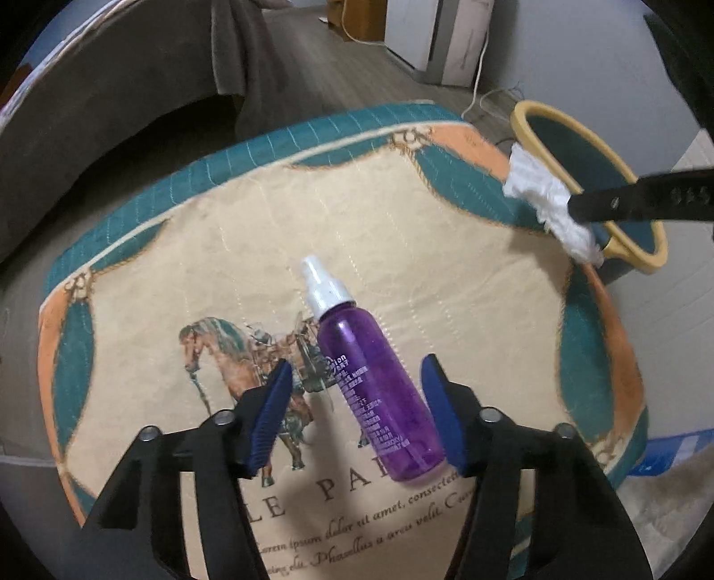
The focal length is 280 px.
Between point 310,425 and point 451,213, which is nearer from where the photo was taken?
point 310,425

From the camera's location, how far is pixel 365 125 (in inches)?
8.26

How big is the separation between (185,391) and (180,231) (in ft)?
0.382

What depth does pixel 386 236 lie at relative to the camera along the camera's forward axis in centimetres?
17.7

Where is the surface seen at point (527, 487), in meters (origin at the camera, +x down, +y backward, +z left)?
(0.117, -0.112, -0.103)

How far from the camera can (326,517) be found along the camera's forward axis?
11.1 cm

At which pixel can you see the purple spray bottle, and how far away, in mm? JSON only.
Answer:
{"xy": [379, 393], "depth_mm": 112}

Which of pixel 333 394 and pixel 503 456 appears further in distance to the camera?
pixel 333 394

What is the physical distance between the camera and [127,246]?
16.3cm

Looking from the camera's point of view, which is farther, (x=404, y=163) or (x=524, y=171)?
(x=404, y=163)

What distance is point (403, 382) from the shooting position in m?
0.118

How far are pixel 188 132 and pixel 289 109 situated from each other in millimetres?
307

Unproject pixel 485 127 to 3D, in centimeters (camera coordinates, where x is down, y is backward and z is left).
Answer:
(-49.2, -63.6, -37.7)

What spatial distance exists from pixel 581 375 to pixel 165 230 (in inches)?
12.62

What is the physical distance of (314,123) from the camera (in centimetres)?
20.8

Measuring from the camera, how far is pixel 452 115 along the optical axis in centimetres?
23.7

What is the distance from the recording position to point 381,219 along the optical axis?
0.596 feet

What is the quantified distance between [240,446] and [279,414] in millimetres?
29
